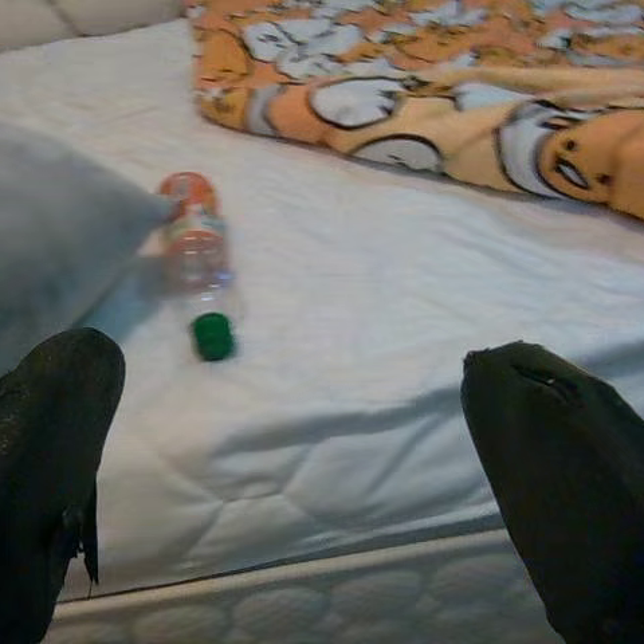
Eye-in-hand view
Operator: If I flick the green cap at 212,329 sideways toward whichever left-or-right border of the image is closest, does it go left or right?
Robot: left
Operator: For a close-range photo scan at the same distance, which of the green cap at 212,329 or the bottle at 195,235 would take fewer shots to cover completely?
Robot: the green cap
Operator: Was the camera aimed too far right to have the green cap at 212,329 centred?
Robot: yes
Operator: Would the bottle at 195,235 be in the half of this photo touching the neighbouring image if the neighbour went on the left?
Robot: yes
